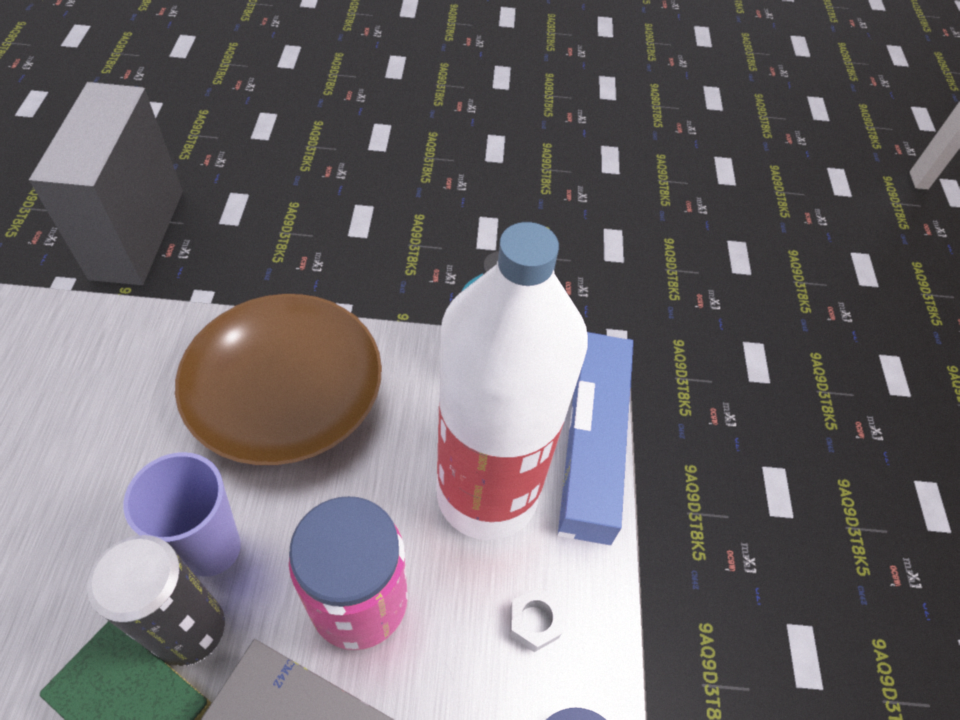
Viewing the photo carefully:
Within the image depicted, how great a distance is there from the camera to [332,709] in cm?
48.5

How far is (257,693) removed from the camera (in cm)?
48.8

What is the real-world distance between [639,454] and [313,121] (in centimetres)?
137.0

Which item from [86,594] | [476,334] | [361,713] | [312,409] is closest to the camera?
[476,334]

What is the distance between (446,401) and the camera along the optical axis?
46.9 centimetres

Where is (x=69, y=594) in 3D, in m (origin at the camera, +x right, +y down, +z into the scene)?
(-0.316, 0.180, 0.566)

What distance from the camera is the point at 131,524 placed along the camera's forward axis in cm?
49.1

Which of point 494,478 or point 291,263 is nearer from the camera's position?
point 494,478

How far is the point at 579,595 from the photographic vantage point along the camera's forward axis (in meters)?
0.589

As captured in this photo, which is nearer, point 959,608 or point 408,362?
point 408,362

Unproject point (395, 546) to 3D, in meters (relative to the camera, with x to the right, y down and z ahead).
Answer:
(-0.054, 0.120, 0.475)

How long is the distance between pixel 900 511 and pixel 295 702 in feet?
5.007

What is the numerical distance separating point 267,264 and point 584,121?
1067 millimetres

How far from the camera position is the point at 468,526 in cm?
59.4

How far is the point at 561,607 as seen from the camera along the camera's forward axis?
1.848 ft

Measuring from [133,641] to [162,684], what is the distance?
0.039 m

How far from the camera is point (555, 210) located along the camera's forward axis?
2.047 m
